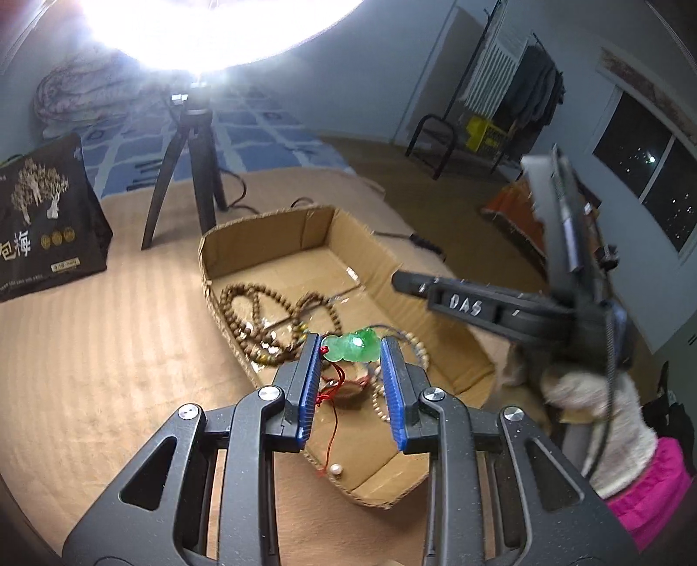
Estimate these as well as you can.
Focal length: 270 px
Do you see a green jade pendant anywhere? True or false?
True
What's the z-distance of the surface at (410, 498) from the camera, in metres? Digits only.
0.167
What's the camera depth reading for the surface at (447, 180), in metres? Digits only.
1.762
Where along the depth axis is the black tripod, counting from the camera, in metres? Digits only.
0.210
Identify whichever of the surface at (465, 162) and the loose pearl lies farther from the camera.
surface at (465, 162)
